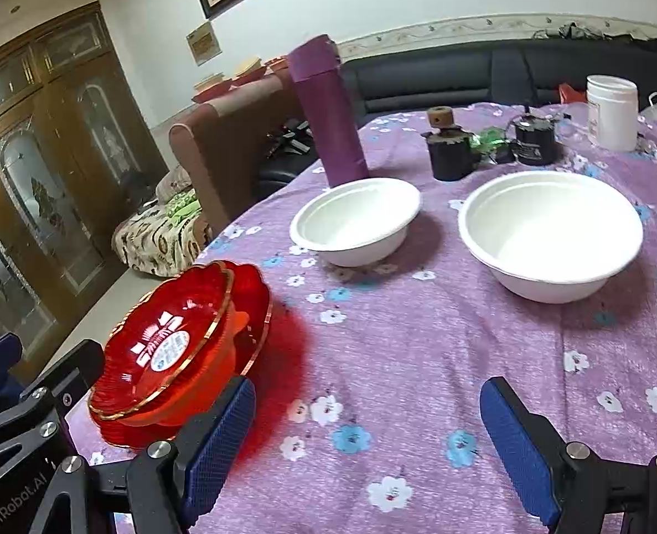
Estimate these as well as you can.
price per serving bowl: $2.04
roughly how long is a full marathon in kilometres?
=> about 42 km
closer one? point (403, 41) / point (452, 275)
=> point (452, 275)
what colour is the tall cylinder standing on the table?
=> dark purple
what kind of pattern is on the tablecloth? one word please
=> floral
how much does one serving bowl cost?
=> $2.04
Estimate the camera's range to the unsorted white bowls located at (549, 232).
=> 0.9 feet
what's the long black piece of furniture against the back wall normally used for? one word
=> sitting
